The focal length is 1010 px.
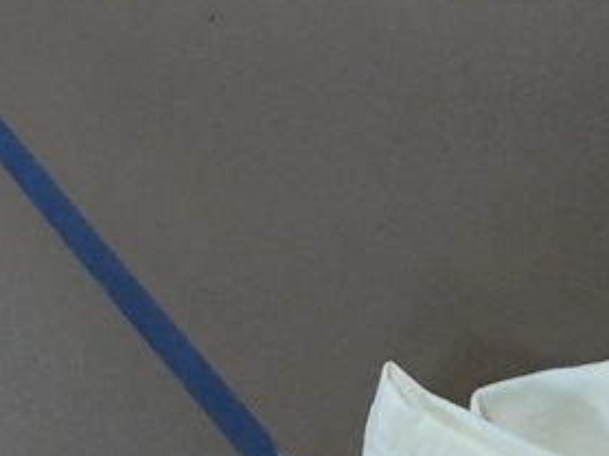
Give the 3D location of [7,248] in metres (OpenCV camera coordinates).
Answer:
(-0.090, 0.006, 0.310)

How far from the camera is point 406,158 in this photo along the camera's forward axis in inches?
9.78

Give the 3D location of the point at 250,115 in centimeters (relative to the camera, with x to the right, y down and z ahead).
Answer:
(-1.4, -3.0, 26.8)

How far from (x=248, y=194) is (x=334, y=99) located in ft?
0.12

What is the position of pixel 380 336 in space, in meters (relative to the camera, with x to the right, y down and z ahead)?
(0.019, 0.027, 0.253)

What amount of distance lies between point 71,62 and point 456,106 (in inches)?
4.74

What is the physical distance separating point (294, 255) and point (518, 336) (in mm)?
61

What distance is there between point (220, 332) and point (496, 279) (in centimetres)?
7.8

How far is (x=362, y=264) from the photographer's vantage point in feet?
0.84

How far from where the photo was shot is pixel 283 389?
26.7cm

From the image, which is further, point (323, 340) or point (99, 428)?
point (99, 428)

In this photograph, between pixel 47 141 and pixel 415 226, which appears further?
pixel 47 141

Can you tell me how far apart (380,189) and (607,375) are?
6.9 centimetres

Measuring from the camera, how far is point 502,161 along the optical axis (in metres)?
0.24

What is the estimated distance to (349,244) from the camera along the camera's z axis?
0.26m

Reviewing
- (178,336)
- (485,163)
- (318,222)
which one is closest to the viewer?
(485,163)

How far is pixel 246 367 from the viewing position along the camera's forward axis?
272mm

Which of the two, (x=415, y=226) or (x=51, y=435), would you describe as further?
(x=51, y=435)

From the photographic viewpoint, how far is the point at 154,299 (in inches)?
11.22

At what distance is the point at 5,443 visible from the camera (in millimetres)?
312

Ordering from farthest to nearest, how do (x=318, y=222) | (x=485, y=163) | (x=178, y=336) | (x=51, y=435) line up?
(x=51, y=435) > (x=178, y=336) > (x=318, y=222) > (x=485, y=163)

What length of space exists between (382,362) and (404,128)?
5.8 centimetres

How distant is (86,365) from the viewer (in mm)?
297
